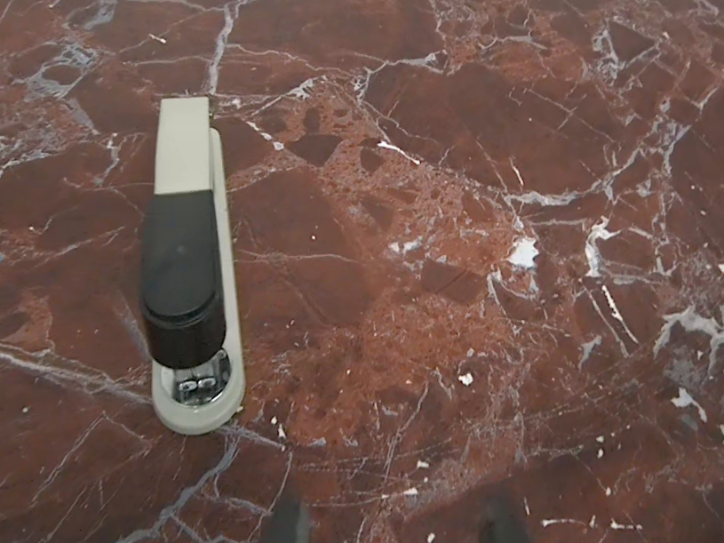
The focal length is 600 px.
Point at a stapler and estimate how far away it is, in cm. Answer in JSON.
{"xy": [193, 331], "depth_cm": 20.4}
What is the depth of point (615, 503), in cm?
25.5
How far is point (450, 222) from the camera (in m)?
0.33
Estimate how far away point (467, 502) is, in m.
0.25
